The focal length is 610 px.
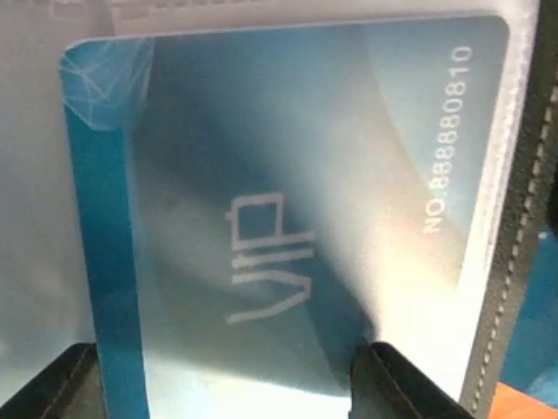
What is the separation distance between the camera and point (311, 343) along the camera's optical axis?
97mm

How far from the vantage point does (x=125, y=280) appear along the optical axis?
0.081 metres

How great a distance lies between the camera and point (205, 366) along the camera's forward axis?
0.304ft

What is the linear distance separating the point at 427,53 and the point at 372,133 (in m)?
0.012

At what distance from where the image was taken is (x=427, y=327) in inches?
4.03

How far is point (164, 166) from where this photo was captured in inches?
2.92

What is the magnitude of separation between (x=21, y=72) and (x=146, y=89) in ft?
0.054

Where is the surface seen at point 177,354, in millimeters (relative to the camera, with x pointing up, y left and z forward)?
(-21, 15, 90)

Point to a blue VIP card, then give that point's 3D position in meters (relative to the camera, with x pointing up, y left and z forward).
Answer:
(272, 249), at (-0.005, 0.001, 0.085)

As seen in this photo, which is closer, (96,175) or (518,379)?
(96,175)

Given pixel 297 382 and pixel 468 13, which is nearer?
pixel 468 13

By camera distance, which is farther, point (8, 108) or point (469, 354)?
point (469, 354)

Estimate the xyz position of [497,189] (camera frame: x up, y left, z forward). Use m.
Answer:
(0.003, -0.032, 0.092)

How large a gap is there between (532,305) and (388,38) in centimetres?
8.6

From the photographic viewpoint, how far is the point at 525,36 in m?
0.080

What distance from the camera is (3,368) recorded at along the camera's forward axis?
0.092m

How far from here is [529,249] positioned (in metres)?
0.101

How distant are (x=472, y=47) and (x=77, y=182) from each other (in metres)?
0.052
